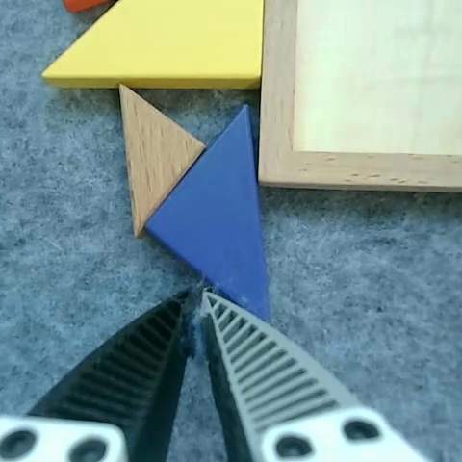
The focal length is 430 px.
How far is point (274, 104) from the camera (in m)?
0.128
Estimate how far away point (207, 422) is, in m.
0.130
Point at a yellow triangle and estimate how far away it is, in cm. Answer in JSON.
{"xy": [147, 43], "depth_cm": 13.3}
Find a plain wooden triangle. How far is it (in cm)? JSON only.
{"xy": [162, 151], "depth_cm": 13.0}
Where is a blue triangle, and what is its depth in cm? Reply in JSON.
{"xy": [207, 220], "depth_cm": 12.7}
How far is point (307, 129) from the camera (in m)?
0.130
